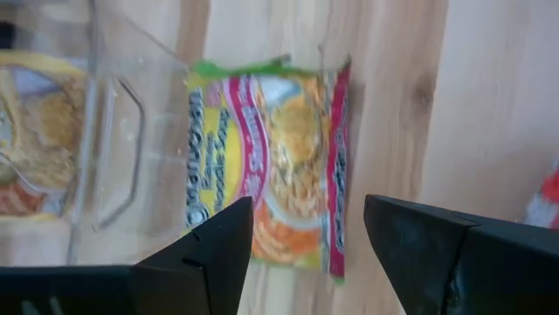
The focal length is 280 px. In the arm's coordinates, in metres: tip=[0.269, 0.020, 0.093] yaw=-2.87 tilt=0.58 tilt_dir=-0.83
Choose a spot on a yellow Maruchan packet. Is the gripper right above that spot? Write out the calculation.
Yellow Maruchan packet: pixel (268, 132)
Spot straight below the gripper: (330, 208)
Gap right in the picture ≈ -0.035 m
Gap up in the picture ≈ 0.047 m
Picture right, in the arm's axes = (cos(yaw), sin(yaw)) = (cos(-2.87), sin(-2.87)) = (-0.963, -0.268)
Picture up, in the arm's axes = (-sin(yaw), cos(yaw)) = (0.268, -0.963)
Move = gap right × picture right + gap up × picture up = -0.035 × (-0.963, -0.268) + 0.047 × (0.268, -0.963) = (0.046, -0.036) m
New position = tip + move = (0.269, 0.020) + (0.046, -0.036) = (0.315, -0.016) m
Distance to move = √(0.046² + (-0.036)²) = 0.058 m
Lined up (within 0.02 m)? 0.058 ≥ 0.02, so no
